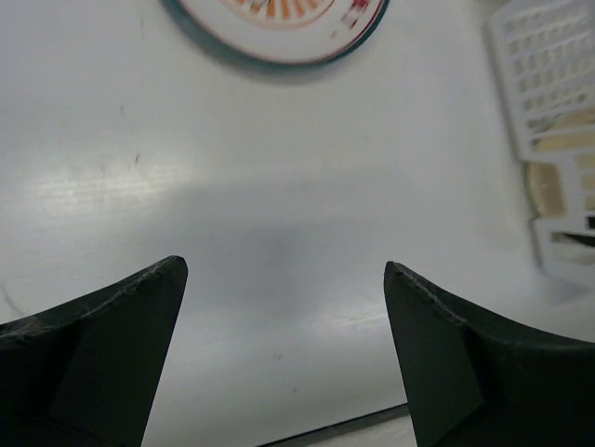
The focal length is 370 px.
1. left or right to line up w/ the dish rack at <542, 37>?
I'm going with right.
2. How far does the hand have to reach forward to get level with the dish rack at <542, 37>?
Roughly 0.327 meters ahead of the tips.
